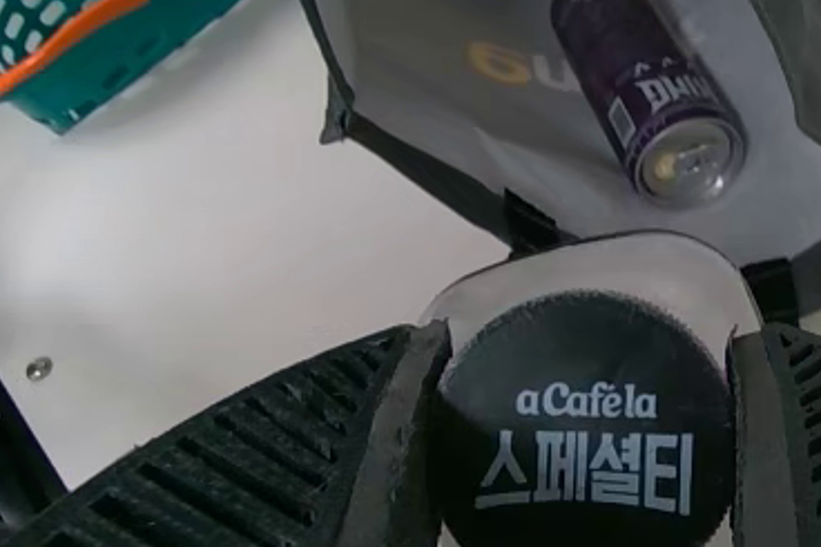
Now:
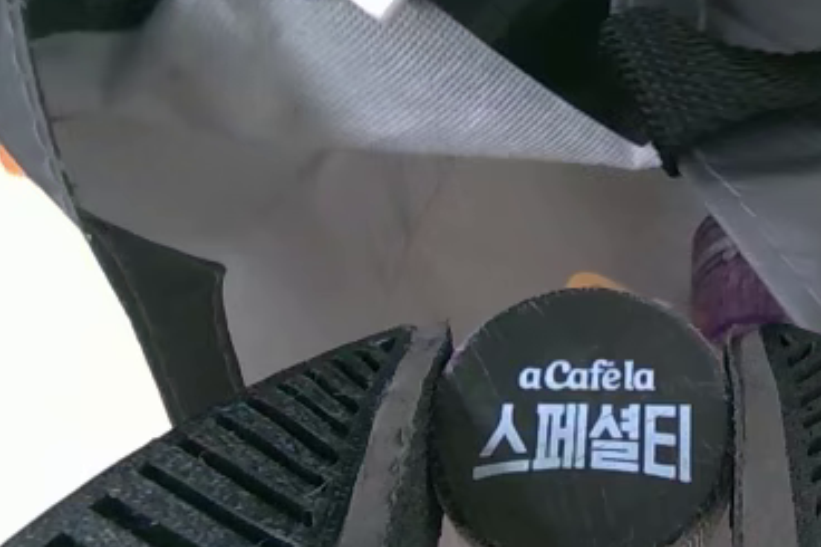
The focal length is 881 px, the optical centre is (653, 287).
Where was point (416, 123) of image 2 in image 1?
out of view
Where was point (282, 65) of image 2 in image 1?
out of view
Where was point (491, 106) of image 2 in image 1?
out of view
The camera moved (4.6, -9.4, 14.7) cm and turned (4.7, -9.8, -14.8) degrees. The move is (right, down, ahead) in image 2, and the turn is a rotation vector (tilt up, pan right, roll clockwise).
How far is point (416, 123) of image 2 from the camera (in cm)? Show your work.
Same point in image 1: out of view, so can't triangulate
Depth ≈ 18.7 cm
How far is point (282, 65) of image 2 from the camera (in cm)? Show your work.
Same point in image 1: out of view, so can't triangulate
Depth ≈ 17.3 cm
